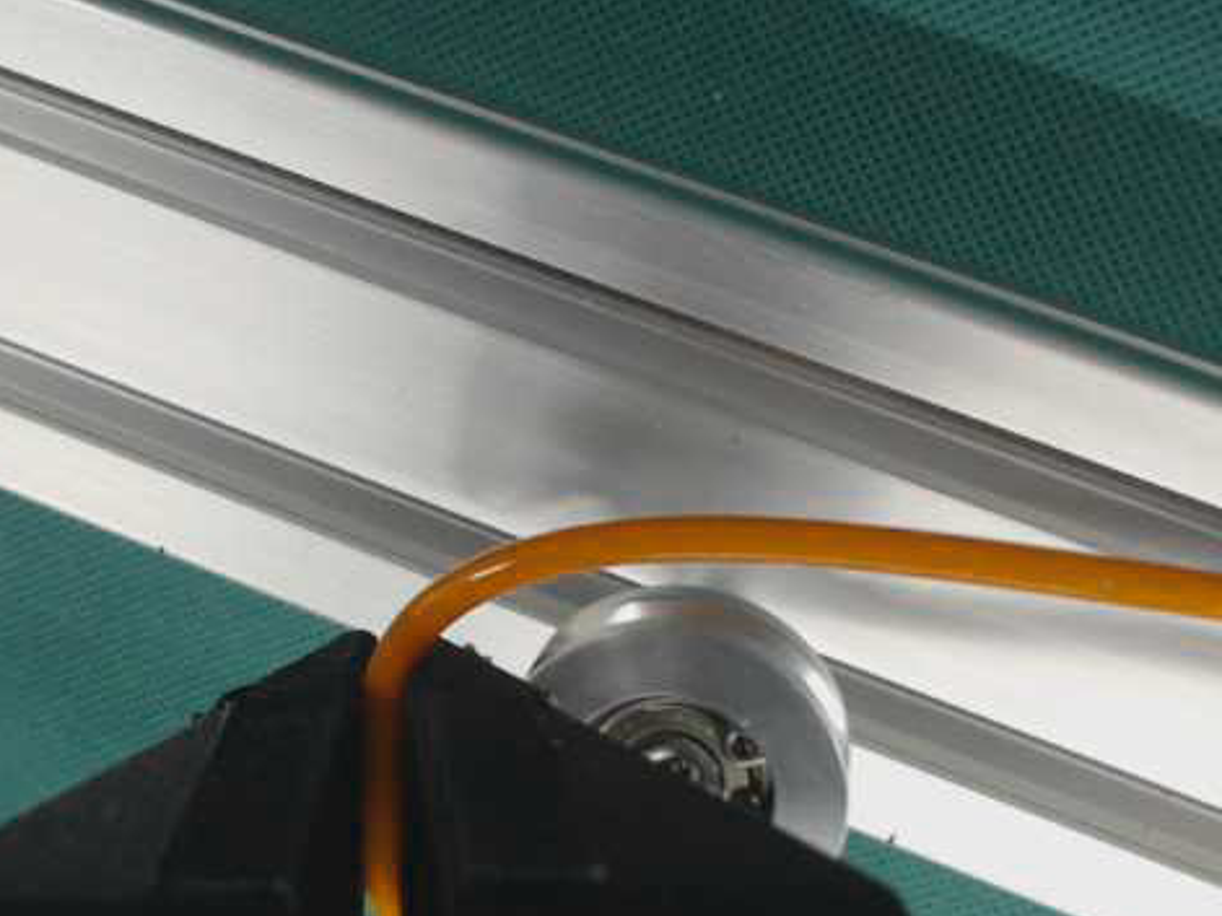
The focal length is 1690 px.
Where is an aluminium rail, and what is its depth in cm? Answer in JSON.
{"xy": [214, 291], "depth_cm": 17.8}
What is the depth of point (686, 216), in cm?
16.2
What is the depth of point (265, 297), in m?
0.177
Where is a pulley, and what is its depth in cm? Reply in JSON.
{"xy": [691, 704], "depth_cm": 14.7}
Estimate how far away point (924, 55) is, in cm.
17.7
